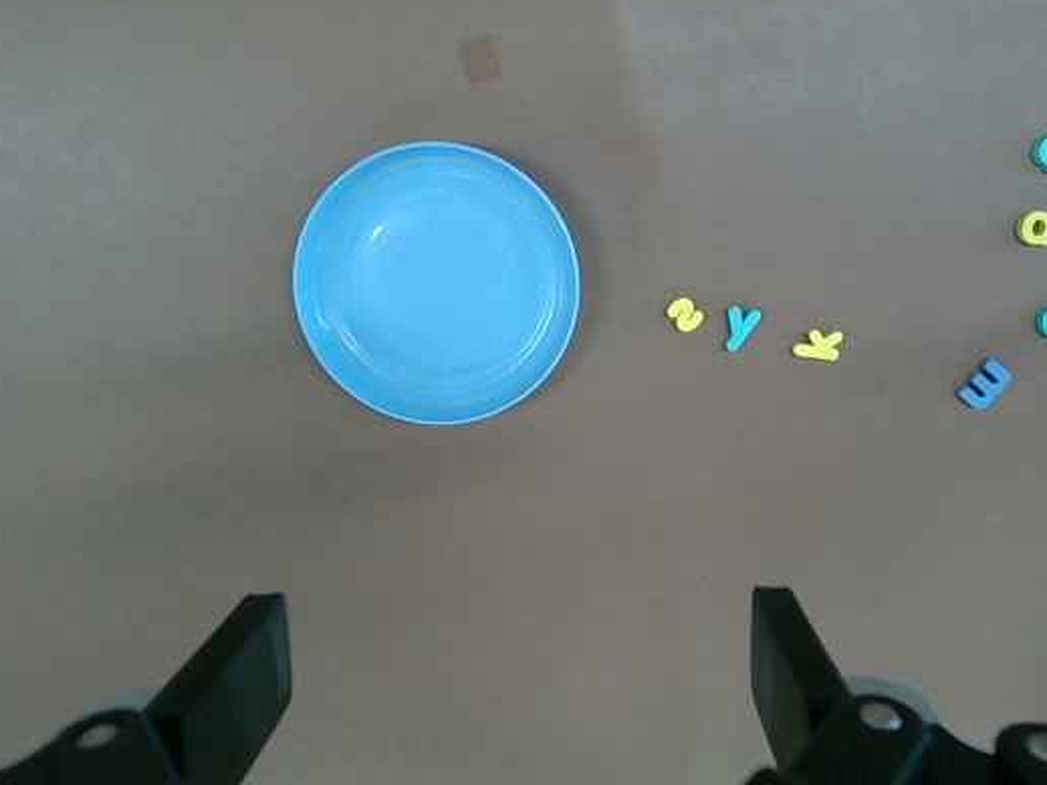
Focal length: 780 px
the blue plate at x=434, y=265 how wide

Best guess: 197 mm.

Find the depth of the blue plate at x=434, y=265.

561 mm, roughly.

